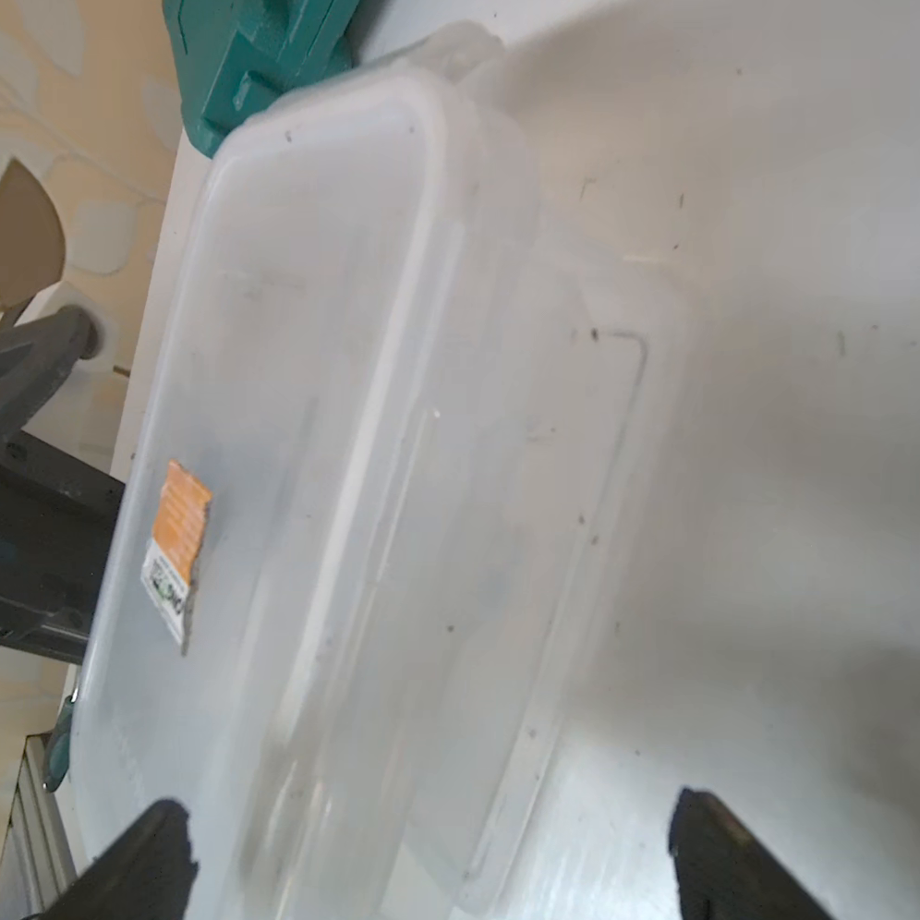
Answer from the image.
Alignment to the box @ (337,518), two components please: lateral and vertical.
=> 1.4 centimeters to the left, then 4.0 centimeters up
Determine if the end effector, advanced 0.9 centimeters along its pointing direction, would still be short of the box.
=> yep
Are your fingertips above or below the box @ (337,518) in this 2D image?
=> below
